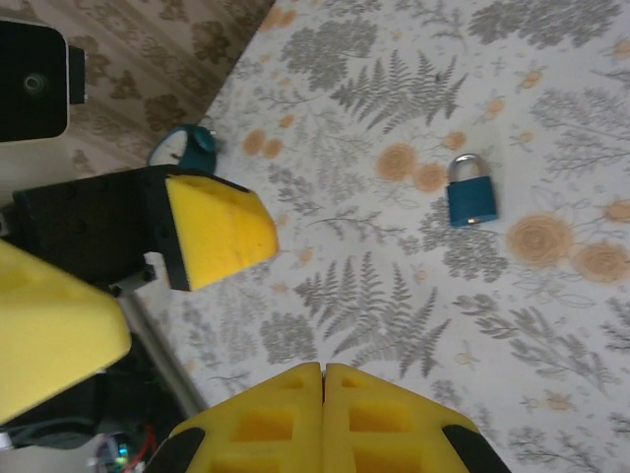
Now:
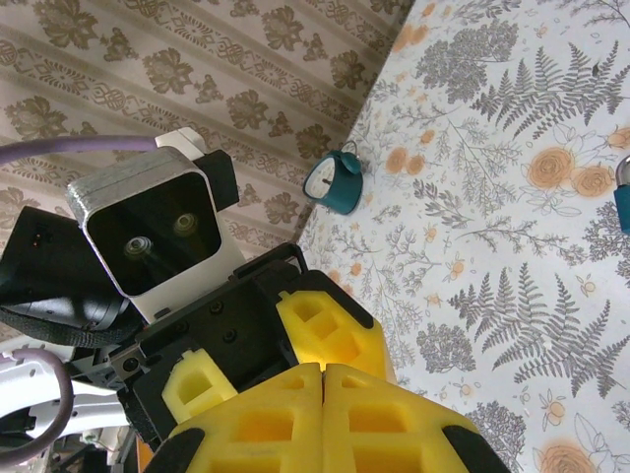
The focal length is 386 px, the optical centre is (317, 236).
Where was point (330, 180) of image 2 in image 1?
[179, 156]
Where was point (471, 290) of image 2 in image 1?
[317, 278]
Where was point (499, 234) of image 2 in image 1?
[347, 222]
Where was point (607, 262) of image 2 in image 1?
[436, 252]
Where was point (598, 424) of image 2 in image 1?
hidden
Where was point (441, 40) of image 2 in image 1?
[308, 28]
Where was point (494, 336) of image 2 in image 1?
[336, 324]
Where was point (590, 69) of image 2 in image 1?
[433, 76]
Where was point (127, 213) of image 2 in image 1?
moved
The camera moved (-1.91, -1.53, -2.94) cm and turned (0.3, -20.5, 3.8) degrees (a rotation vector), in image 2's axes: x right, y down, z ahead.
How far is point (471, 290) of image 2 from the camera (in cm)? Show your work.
In image 1: (317, 278)
Lens distortion: small
Corrected for the turn = (317, 278) rotated by (-0.3, 20.5, -3.8) degrees = (464, 278)
Parallax in y = 278 − 290 = -12 px
Pixels from centre = 278 − 236 = 42 px
Depth = (focal length × move down − pixels from centre × move ahead) ÷ parallax = (386 × (-1.53) − 42 × (-2.94)) ÷ (-12) = (-590.58 − (-123.48)) ÷ (-12) = -467.1 ÷ (-12) = 38.9 cm
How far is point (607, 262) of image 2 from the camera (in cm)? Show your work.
In image 1: (436, 252)
Lens distortion: small
Corrected for the turn = (436, 252) rotated by (-0.3, 20.5, -3.8) degrees = (616, 243)
Parallax in y = 243 − 262 = -19 px
Pixels from centre = 243 − 236 = 7 px
Depth = (focal length × move down − pixels from centre × move ahead) ÷ parallax = (386 × (-1.53) − 7 × (-2.94)) ÷ (-19) = (-590.58 − (-20.58)) ÷ (-19) = -570 ÷ (-19) = 30.0 cm
